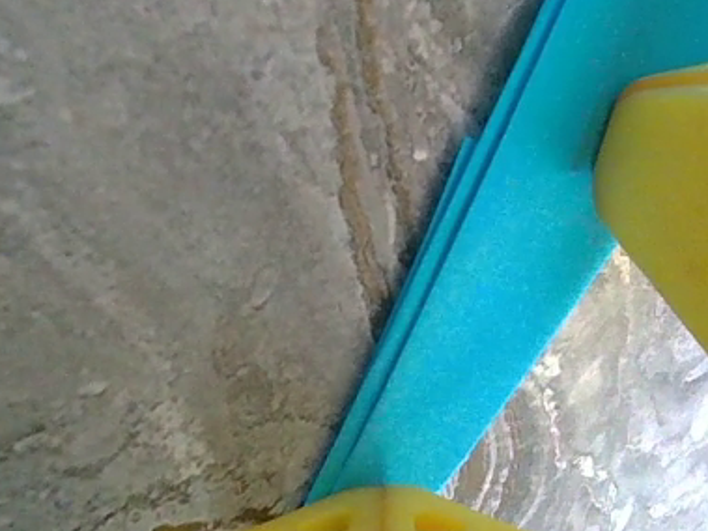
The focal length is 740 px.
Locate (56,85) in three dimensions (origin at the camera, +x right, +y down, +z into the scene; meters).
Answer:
(-0.021, -0.013, 0.052)

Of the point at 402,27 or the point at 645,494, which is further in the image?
the point at 645,494

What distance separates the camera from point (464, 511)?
8.2 centimetres

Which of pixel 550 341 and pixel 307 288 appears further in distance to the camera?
pixel 550 341

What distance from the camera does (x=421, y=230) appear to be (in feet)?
0.27

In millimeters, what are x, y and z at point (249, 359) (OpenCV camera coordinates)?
(-10, 9, 72)

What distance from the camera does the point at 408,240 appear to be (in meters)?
0.08

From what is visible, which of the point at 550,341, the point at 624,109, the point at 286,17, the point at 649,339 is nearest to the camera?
the point at 286,17

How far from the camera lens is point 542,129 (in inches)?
3.37

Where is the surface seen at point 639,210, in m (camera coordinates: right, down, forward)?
(0.033, -0.006, 0.084)

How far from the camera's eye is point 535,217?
3.57 inches

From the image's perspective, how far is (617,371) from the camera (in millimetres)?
128

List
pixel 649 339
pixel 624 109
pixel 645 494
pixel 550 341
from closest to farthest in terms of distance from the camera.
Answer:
1. pixel 624 109
2. pixel 550 341
3. pixel 649 339
4. pixel 645 494

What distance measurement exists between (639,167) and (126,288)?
58 mm

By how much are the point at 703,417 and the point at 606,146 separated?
105 millimetres

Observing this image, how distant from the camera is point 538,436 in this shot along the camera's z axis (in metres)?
0.12

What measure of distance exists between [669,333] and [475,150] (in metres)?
0.08

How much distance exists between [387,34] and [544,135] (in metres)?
0.03

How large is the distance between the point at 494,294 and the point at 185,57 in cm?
5.0

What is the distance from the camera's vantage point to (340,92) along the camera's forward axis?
0.223 feet

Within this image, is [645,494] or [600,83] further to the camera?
[645,494]

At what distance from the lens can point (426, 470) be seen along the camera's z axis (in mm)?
97
